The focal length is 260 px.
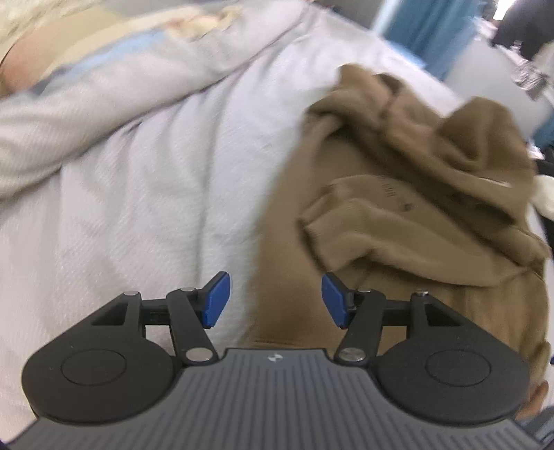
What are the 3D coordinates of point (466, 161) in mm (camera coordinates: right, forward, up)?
(246, 272, 74)

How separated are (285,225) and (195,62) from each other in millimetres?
277

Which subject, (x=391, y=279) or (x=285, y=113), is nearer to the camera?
(x=391, y=279)

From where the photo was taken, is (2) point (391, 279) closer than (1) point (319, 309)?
No

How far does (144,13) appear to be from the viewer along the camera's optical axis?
1.185ft

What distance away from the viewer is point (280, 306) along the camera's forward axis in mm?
183

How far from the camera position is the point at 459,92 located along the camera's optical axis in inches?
65.40

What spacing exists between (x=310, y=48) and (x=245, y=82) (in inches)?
11.59

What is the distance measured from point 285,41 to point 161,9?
1.010 ft

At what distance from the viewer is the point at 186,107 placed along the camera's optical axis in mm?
312

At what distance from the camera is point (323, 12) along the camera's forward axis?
663mm

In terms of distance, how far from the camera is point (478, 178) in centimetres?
25.5

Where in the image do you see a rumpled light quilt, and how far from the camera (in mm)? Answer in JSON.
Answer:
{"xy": [103, 114], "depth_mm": 231}

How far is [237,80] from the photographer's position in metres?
0.38

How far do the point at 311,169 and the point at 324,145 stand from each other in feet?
0.18

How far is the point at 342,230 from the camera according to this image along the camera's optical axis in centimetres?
22.6

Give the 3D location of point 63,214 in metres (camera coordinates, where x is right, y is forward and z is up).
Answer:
(-0.209, 0.187, 0.003)

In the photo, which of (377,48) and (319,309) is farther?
(377,48)
